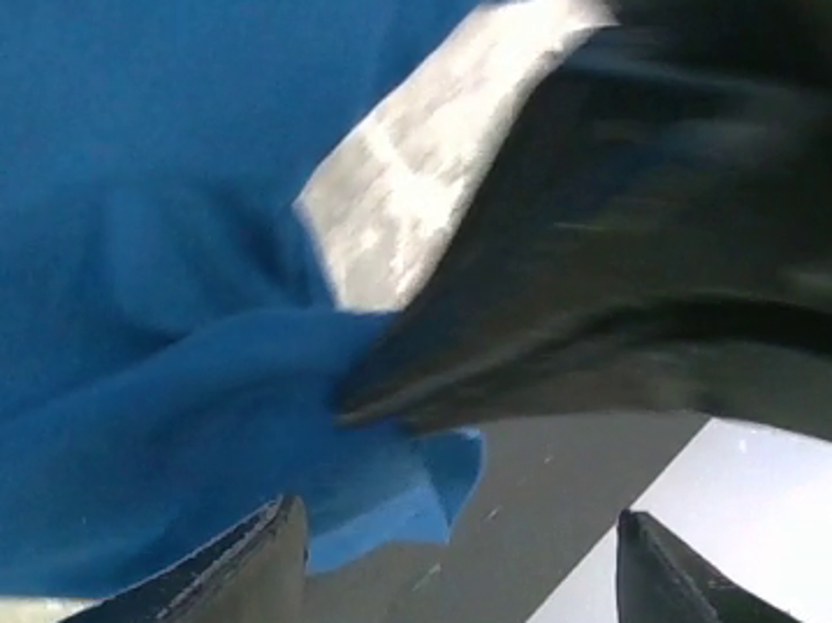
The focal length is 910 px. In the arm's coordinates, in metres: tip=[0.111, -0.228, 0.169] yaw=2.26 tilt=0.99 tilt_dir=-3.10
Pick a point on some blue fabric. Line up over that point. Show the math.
Blue fabric: at (59, 86)
Where the gripper would land: (278, 467)
Error right in the image ≈ -0.012 m
Error up in the image ≈ 0.090 m
Image right, in the arm's axes = (cos(yaw), sin(yaw)) = (cos(2.26), sin(2.26)) = (-0.636, 0.772)
Image up, in the arm's axes = (-sin(yaw), cos(yaw)) = (-0.772, -0.636)
Move = error right × image right + error up × image up = -0.012 × (-0.636, 0.772) + 0.090 × (-0.772, -0.636) = (-0.062, -0.067) m
Goal = tip + move = (0.111, -0.228) + (-0.062, -0.067) = (0.049, -0.295) m
Length of the move = √((-0.062)² + (-0.067)²) = 0.091 m
Already lined up (within 0.02 m)? 0.091 ≥ 0.02, so no
